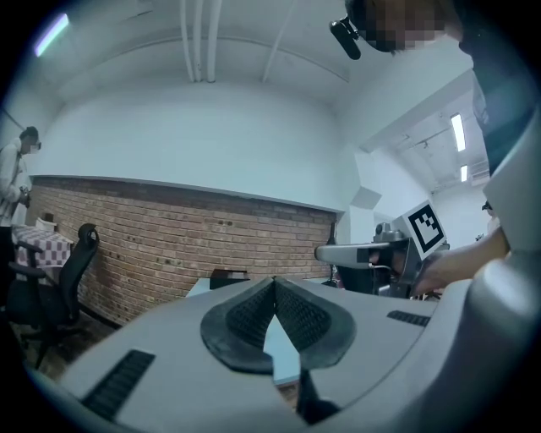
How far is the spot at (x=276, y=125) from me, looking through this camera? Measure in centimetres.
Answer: about 113.6 cm
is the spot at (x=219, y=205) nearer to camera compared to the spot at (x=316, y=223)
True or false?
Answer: true
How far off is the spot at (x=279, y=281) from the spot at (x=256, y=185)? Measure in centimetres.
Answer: about 91.4 cm
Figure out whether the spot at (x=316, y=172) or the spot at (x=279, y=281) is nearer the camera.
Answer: the spot at (x=279, y=281)
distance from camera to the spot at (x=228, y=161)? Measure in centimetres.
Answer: about 93.5 cm
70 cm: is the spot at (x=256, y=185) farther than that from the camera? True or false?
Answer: true
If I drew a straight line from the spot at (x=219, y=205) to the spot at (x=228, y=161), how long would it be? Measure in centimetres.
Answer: about 36.3 cm
